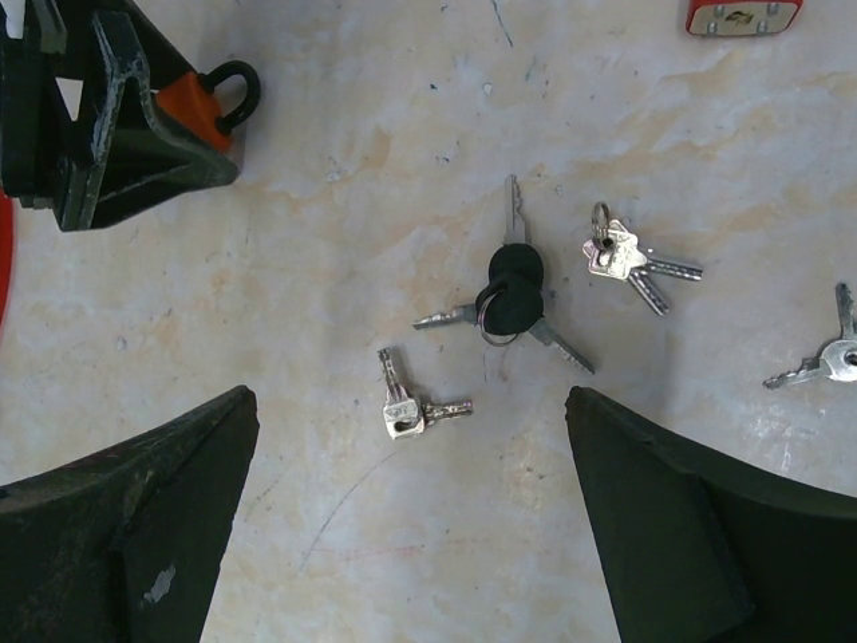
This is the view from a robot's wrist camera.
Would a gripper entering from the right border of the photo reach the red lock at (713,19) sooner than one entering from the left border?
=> yes
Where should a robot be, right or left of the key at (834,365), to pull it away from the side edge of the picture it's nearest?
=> left
